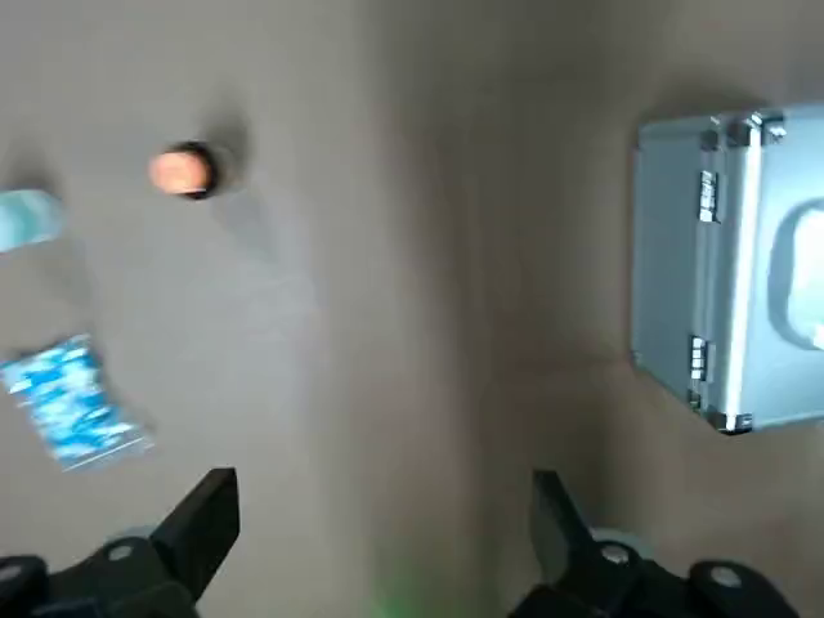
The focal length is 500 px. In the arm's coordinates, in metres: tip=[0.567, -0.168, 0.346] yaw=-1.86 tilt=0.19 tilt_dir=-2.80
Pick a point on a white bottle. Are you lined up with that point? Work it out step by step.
White bottle: at (30, 211)
Going straight down, the gripper lands at: (370, 268)
Error right in the image ≈ -0.284 m
Error up in the image ≈ 0.061 m
Image right, in the arm's axes = (cos(yaw), sin(yaw)) = (cos(-1.86), sin(-1.86)) = (-0.285, -0.958)
Image up, in the arm's axes = (-sin(yaw), cos(yaw)) = (0.958, -0.285)
Move = error right × image right + error up × image up = -0.284 × (-0.285, -0.958) + 0.061 × (0.958, -0.285) = (0.139, 0.255) m
Goal = tip + move = (0.567, -0.168) + (0.139, 0.255) = (0.706, 0.087) m
Distance to move = √(0.139² + 0.255²) = 0.290 m
Lined up (within 0.02 m)? 0.290 ≥ 0.02, so no
